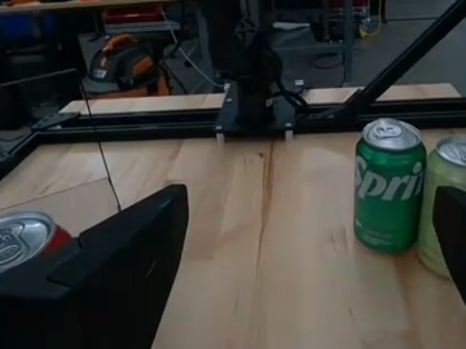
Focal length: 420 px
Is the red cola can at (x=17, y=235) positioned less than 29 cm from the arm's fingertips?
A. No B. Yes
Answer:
B. Yes
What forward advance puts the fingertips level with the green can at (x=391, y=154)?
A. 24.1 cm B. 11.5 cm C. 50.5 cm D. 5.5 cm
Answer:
A. 24.1 cm
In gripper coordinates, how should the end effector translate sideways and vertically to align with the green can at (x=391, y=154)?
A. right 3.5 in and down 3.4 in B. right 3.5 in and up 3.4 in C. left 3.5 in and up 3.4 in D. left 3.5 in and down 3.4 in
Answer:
A. right 3.5 in and down 3.4 in
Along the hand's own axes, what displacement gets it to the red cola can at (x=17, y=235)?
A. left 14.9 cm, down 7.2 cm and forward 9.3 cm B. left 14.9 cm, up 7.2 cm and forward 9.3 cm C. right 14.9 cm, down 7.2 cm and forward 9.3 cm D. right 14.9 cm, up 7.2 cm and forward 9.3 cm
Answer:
A. left 14.9 cm, down 7.2 cm and forward 9.3 cm
